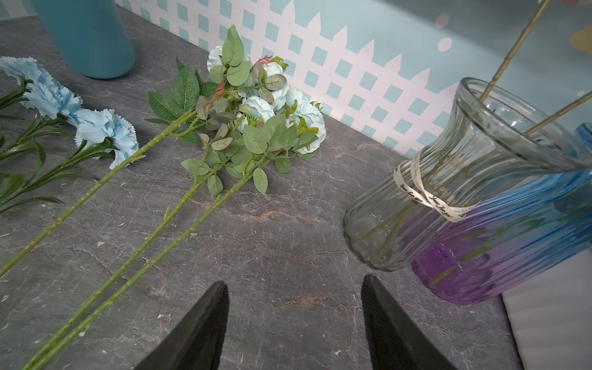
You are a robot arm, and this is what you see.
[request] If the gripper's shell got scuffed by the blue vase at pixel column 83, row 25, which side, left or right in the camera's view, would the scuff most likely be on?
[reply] Left.
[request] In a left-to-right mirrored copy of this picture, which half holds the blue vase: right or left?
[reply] Right.
